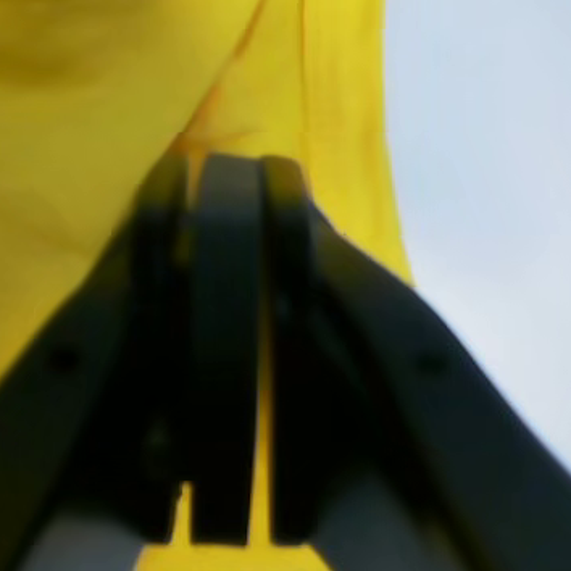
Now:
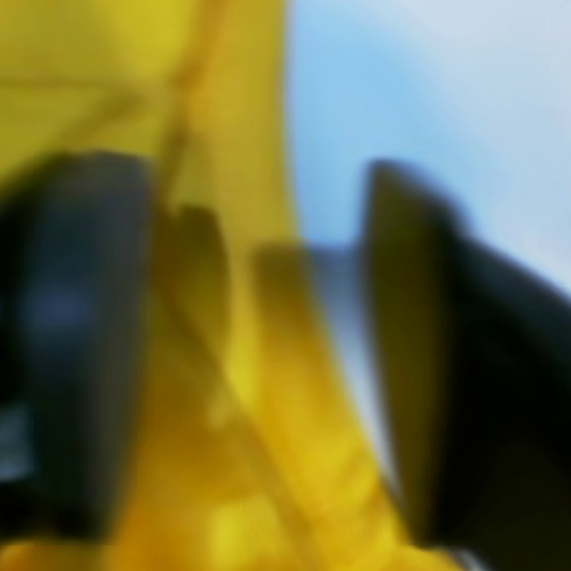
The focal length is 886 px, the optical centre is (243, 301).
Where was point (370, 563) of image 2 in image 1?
hidden
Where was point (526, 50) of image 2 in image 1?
out of view
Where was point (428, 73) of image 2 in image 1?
out of view
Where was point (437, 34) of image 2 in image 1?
out of view
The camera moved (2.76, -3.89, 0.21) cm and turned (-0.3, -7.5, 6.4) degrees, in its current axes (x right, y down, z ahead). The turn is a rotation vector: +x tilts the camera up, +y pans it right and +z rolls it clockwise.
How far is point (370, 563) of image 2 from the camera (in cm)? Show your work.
In image 1: hidden, so can't triangulate
Depth ≈ 15.4 cm
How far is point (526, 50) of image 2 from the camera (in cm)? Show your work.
In image 1: out of view, so can't triangulate
Depth ≈ 15.8 cm
